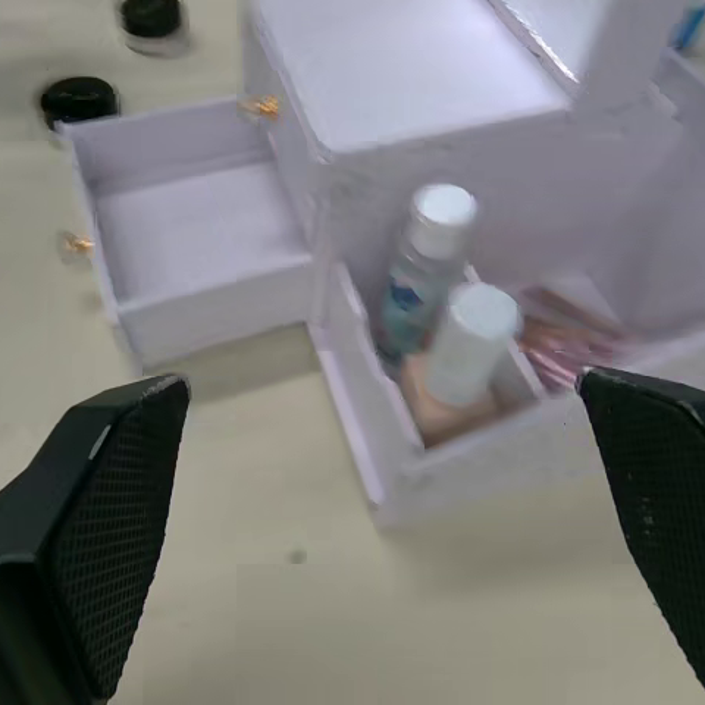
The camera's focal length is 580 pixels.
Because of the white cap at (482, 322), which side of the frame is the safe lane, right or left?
Left
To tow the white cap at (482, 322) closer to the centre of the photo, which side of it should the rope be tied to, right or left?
Left
